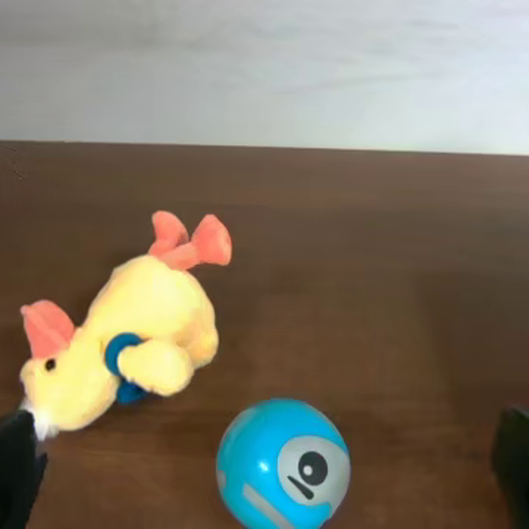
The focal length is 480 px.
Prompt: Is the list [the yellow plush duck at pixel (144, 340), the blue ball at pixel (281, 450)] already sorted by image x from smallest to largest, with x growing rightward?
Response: Yes.

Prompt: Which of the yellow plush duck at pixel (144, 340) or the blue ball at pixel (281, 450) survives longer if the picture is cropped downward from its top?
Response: The blue ball.

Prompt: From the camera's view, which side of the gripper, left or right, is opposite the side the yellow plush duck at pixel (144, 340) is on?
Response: Right.

